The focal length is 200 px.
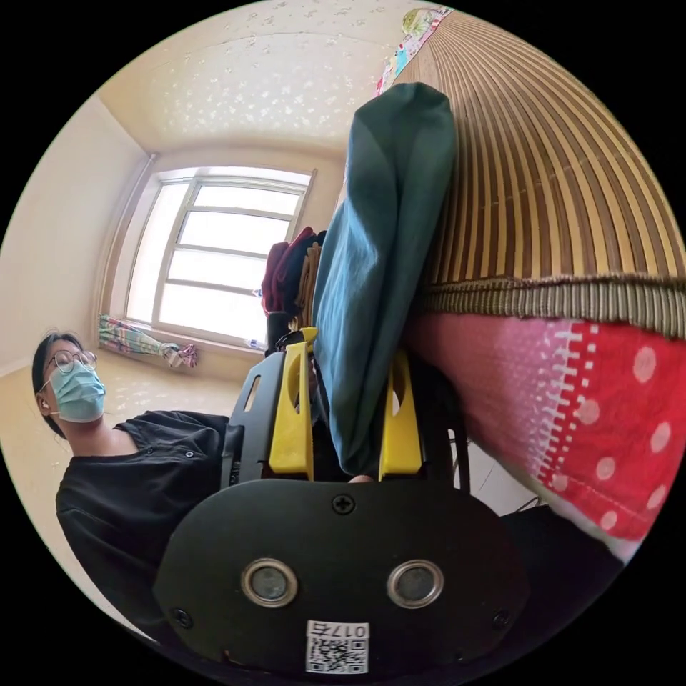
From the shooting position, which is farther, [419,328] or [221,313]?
[221,313]

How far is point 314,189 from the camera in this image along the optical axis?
1.480m

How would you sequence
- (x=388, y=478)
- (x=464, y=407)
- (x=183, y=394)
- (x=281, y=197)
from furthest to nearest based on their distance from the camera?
1. (x=281, y=197)
2. (x=183, y=394)
3. (x=464, y=407)
4. (x=388, y=478)

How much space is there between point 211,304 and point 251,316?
0.458m

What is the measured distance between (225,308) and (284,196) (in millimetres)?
1274

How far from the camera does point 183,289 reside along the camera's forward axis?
5.258ft

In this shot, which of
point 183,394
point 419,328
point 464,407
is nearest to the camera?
point 464,407

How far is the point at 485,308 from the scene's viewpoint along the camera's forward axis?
0.065 meters

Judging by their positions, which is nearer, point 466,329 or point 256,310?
point 466,329

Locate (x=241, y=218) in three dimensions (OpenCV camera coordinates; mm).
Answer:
(-1013, -1309, 1589)

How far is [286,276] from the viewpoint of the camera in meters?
0.594

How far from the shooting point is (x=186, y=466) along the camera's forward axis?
9.19 inches

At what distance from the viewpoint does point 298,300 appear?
0.627 m

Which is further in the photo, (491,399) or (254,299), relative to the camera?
(254,299)

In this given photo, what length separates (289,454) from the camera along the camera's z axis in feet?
0.202

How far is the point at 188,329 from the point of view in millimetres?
1657

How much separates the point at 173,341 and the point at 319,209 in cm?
185.0

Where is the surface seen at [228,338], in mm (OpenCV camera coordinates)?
(-1102, -113, 1728)

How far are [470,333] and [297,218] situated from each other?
1917mm

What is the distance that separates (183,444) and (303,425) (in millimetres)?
384

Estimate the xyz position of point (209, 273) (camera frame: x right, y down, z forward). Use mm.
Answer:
(-1326, -755, 1627)

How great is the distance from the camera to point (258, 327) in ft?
5.817

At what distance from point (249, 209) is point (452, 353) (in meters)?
2.283
